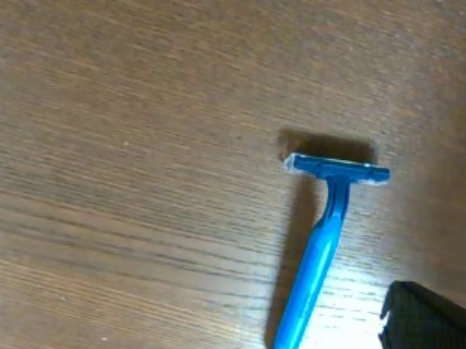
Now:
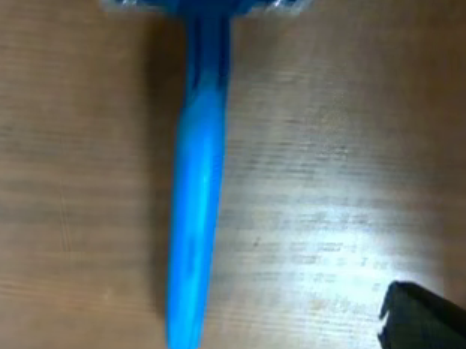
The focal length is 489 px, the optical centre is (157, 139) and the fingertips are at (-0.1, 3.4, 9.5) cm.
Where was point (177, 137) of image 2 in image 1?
[311, 238]
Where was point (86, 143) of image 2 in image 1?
[255, 233]
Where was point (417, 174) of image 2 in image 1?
[430, 275]
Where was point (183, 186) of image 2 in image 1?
[307, 265]
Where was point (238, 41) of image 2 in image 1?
[352, 196]
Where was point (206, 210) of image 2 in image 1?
[318, 281]
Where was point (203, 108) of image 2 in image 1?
[331, 226]
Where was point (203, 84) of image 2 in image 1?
[334, 214]
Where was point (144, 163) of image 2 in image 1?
[282, 248]
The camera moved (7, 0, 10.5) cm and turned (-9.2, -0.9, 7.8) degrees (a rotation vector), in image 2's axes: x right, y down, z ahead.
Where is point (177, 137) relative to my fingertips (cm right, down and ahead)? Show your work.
In image 1: (311, 238)
Lens distortion: small
Corrected for the turn = (311, 238) rotated by (9.2, 0.9, -7.8) degrees = (324, 137)
Parallax in x = 324 - 177 = 147 px
Pixels from centre = 324 - 157 = 167 px
Depth = (focal length · move right - pixels from centre · move ahead) / parallax = (489 · 7 - 167 · 10.5) / 147 = (3423 - 1753.5) / 147 = 1669.5 / 147 = 11.4 cm
Right of the camera = (x - centre x) · depth / focal length = (177 - 157) · 11.4 / 489 = 0.5 cm
Down from the camera = (y - centre y) · depth / focal length = (137 - 139) · 11.4 / 489 = 0.0 cm
Offset = (right, down, depth) - fingertips = (0.5, 0.0, 11.4) - (-0.1, 3.4, 9.5) = (0.6, -3.4, 1.9) cm
Would the fingertips close on that exact spot? no
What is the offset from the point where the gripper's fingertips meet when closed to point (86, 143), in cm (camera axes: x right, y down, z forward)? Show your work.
In image 1: (255, 233)
Lens distortion: small
Corrected for the turn = (255, 233) rotated by (9.2, 0.9, -7.8) degrees = (268, 139)
Parallax in x = 268 - 86 = 182 px
Pixels from centre = 268 - 157 = 111 px
Depth = (focal length · move right - pixels from centre · move ahead) / parallax = (489 · 7 - 111 · 10.5) / 182 = (3423 - 1165.5) / 182 = 2257.5 / 182 = 12.4 cm
Right of the camera = (x - centre x) · depth / focal length = (86 - 157) · 12.4 / 489 = -1.8 cm
Down from the camera = (y - centre y) · depth / focal length = (143 - 139) · 12.4 / 489 = 0.1 cm
Offset = (right, down, depth) - fingertips = (-1.8, 0.1, 12.4) - (-0.1, 3.4, 9.5) = (-1.7, -3.3, 2.9) cm
Would the fingertips close on that exact spot? no
